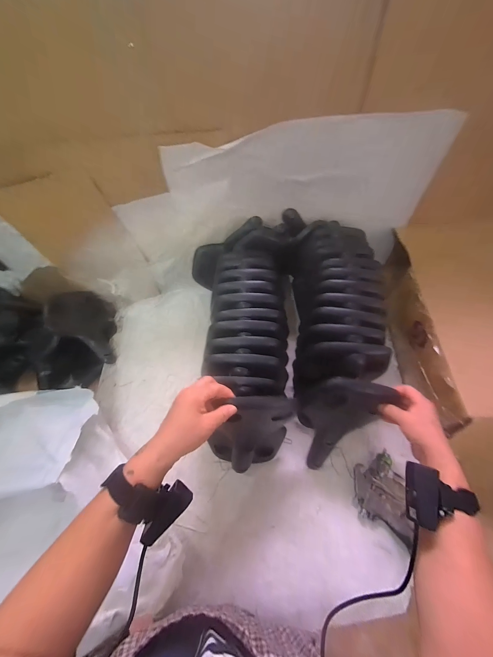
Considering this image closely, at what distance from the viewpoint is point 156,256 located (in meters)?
0.731

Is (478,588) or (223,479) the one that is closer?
(478,588)

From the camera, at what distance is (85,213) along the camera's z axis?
59.6 cm

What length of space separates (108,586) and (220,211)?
69.5 centimetres

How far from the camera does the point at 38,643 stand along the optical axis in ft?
0.724

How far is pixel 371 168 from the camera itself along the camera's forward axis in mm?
581

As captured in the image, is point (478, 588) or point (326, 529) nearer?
point (478, 588)

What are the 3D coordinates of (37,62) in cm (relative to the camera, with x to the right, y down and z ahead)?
(-41.4, -52.7, 48.7)

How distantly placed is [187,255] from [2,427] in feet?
2.056

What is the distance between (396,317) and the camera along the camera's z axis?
648 mm

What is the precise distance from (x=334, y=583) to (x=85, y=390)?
65.9 cm

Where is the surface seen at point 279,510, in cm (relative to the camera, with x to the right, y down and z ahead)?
(6.8, 38.1, 51.5)

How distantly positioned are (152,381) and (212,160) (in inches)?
21.91

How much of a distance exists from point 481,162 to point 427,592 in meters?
0.881

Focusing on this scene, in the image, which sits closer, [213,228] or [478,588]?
[478,588]

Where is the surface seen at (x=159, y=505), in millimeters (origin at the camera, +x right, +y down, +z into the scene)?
(-110, 223, 310)

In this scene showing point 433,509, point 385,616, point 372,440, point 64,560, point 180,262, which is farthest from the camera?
point 180,262

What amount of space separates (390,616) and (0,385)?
1.114m

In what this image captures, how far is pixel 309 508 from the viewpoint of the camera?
0.514 meters

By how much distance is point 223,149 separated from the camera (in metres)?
0.491

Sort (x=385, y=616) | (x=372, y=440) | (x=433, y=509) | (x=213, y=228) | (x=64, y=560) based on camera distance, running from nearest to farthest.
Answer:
(x=64, y=560) → (x=433, y=509) → (x=385, y=616) → (x=372, y=440) → (x=213, y=228)

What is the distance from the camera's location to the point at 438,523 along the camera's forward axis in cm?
30.3

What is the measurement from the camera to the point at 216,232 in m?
0.692
